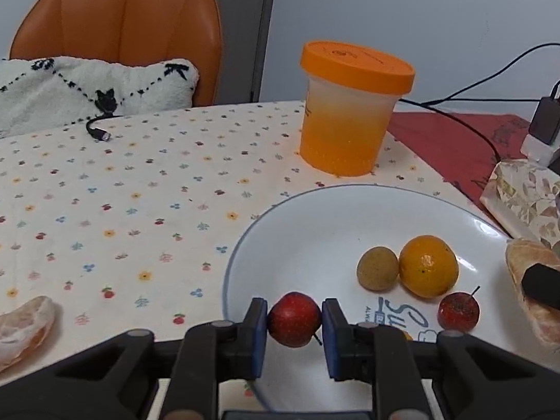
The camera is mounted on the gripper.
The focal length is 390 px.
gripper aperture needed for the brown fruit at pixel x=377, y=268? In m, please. Approximately 0.025 metres.
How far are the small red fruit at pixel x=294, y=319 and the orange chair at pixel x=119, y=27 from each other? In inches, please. Straight line: 31.6 inches.
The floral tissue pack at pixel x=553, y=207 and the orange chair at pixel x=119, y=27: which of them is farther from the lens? the orange chair
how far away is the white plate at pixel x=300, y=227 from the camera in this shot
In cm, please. Its depth is about 23.3 centimetres.
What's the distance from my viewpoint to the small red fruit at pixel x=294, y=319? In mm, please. Close to 135 millimetres.
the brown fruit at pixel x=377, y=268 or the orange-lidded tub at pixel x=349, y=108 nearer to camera The brown fruit, I think.
